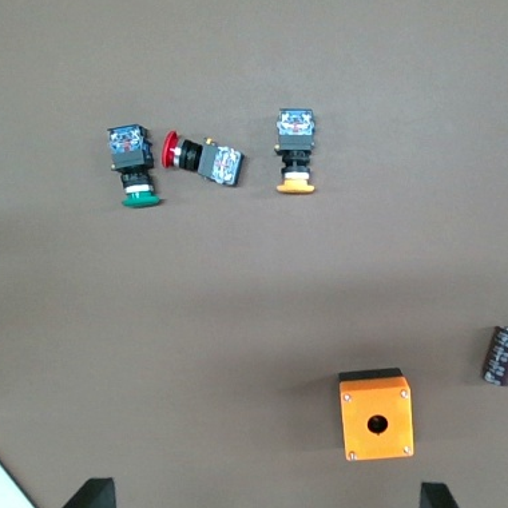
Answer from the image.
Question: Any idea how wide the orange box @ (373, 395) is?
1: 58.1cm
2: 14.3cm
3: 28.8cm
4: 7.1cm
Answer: 4: 7.1cm

